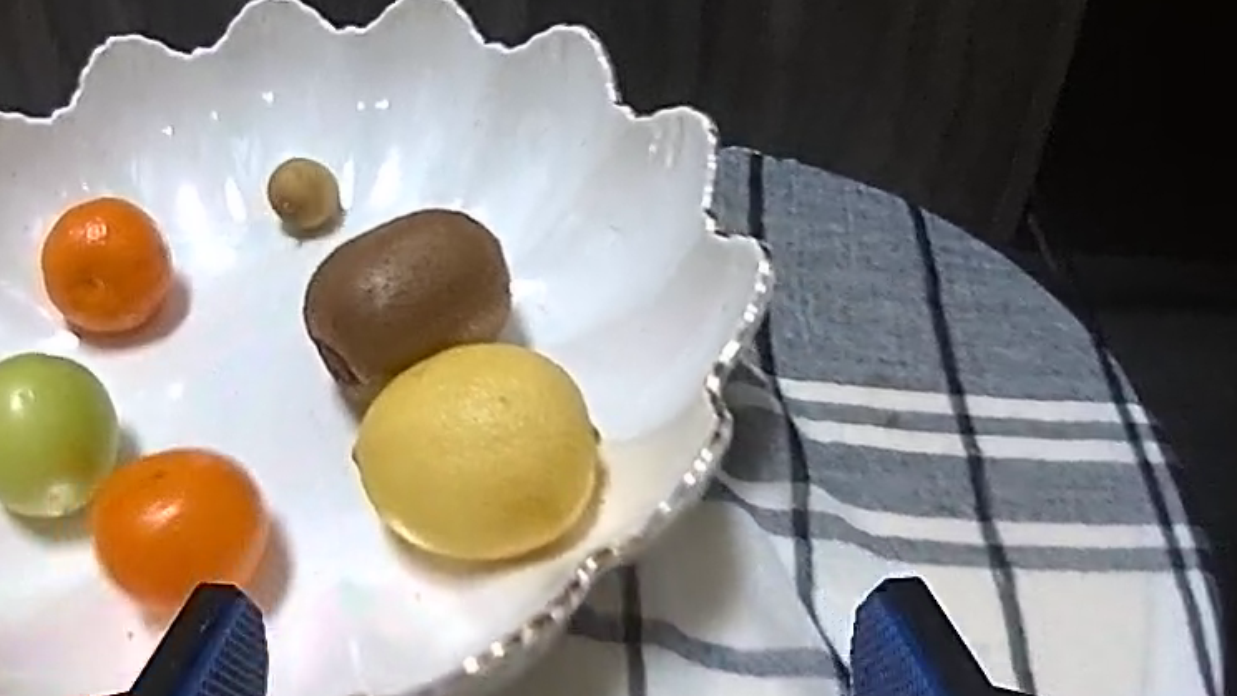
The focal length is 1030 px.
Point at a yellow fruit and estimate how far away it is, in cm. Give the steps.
Location: (480, 442)
Edge pixels: (367, 498), (587, 414)
Span in the image = sqrt((587 - 367)^2 + (498 - 414)^2) = 235 px
Physical span: about 6.0 cm
Distance = focal length * physical span / span in the image = 1030 * 6.0 / 235 = 26.3 cm
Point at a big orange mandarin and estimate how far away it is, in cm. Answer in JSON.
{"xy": [103, 254], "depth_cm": 31.1}
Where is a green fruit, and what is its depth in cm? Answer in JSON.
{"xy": [39, 427], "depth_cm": 25.9}
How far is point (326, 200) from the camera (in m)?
0.366
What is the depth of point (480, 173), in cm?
36.0
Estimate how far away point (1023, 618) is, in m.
0.262
